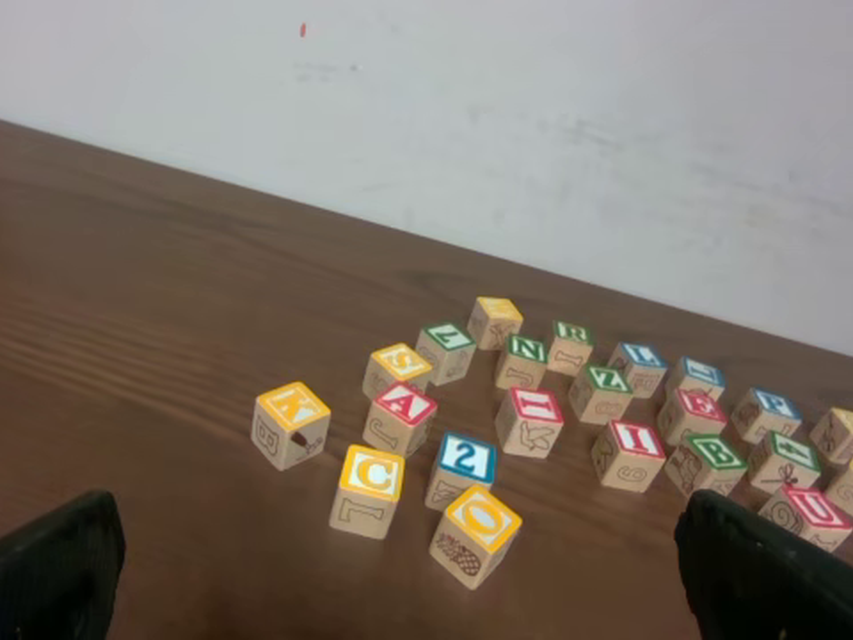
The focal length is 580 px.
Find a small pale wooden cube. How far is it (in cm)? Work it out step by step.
Location: (629, 456)
Edges: (622, 487), (634, 425)
Size in the image = √((634 - 622)² + (487 - 425)²) = 63 px
Actual size ≈ 3.9 cm
Depth = focal length × actual size / size in the image = 580 × 3.9 / 63 = 35.9 cm
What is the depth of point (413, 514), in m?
0.304
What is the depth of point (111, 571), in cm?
9.4
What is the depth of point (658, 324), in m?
0.574
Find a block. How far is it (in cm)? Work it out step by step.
Location: (480, 525)
Edges: (446, 568), (500, 502)
Size in the image = √((500 - 446)² + (568 - 502)²) = 85 px
Actual size ≈ 4.1 cm
Depth = focal length × actual size / size in the image = 580 × 4.1 / 85 = 28.0 cm
